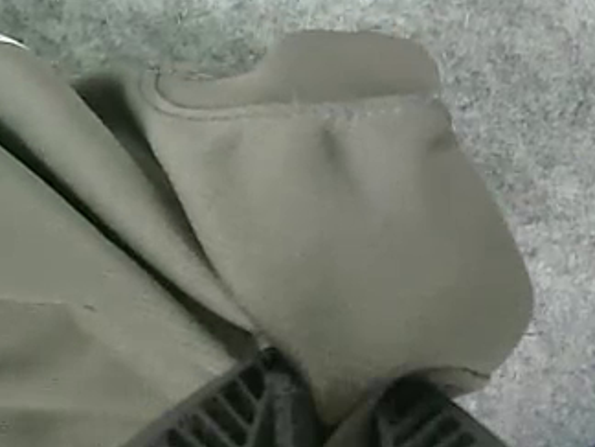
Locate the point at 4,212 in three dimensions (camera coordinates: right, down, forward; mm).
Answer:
(-60, -2, 180)

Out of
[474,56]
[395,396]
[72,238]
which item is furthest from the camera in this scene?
[474,56]

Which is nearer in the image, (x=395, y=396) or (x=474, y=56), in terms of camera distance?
(x=395, y=396)

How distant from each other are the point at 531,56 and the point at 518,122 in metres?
0.020

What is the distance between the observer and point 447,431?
11.3cm

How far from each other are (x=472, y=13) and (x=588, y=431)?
14.0 centimetres

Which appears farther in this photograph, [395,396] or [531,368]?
[531,368]

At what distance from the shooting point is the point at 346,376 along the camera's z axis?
133 millimetres

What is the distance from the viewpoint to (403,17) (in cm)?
24.5

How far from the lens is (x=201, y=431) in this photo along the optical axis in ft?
0.365

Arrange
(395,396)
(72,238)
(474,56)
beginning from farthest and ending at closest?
(474,56) > (72,238) > (395,396)

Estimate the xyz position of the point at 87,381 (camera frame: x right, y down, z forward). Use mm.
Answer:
(-54, 41, 221)

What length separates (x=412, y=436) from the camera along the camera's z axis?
0.373ft

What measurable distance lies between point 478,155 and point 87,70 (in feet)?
0.386

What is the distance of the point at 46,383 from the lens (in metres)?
0.223

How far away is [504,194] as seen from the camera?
0.832 ft

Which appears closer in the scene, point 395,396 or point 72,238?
point 395,396

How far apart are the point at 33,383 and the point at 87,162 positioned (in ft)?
0.255

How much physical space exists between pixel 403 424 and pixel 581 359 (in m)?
0.167

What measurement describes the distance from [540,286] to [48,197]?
0.154m

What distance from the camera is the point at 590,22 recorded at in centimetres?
24.7

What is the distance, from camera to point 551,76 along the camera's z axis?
249 millimetres

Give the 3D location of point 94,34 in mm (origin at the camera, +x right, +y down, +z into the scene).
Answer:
(-57, -54, 243)
